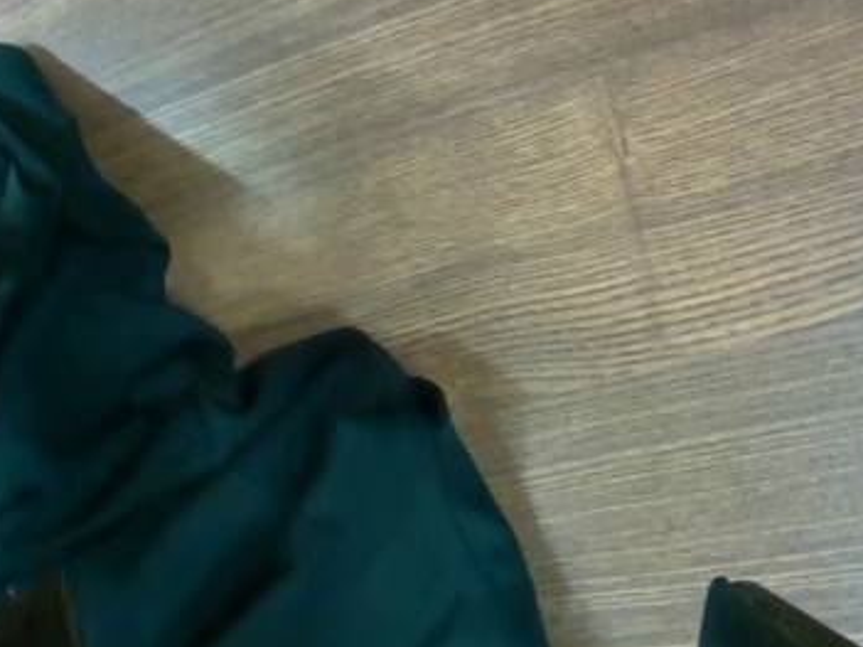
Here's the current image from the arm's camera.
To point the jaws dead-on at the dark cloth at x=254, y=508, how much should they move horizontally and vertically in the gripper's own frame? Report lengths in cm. 5.8 centimetres to the left / 11.4 centimetres down
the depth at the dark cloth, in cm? around 29.5 centimetres
